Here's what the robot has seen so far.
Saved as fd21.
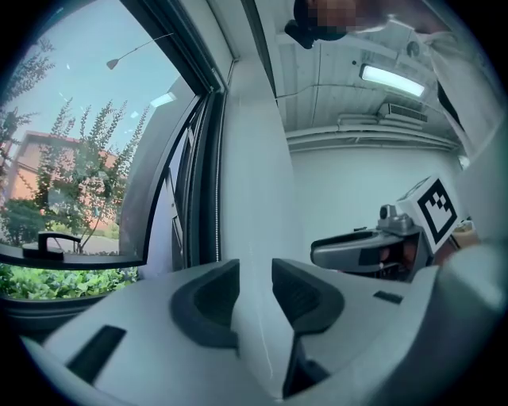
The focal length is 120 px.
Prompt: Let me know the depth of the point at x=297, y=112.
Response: ~151.7cm.

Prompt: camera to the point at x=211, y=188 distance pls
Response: ~34.0cm.

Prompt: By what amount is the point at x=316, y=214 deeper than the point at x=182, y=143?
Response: ~127.1cm.

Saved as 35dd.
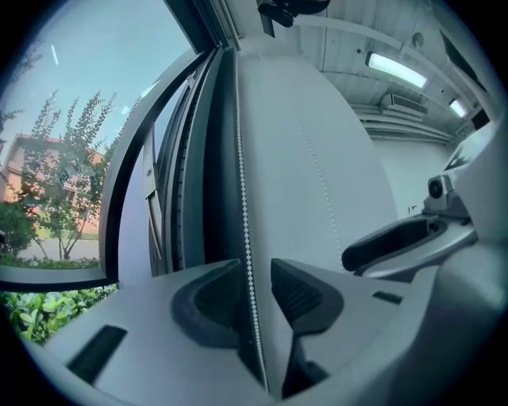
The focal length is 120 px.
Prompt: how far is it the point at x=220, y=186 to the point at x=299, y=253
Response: ~13.5cm.

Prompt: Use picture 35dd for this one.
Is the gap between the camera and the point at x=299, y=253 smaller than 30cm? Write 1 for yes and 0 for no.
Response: 1

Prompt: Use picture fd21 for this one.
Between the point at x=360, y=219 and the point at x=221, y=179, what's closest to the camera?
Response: The point at x=221, y=179.

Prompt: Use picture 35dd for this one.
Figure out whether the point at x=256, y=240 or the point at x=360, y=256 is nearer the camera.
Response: The point at x=360, y=256.

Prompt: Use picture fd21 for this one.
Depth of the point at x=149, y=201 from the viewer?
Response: ~33.1cm.

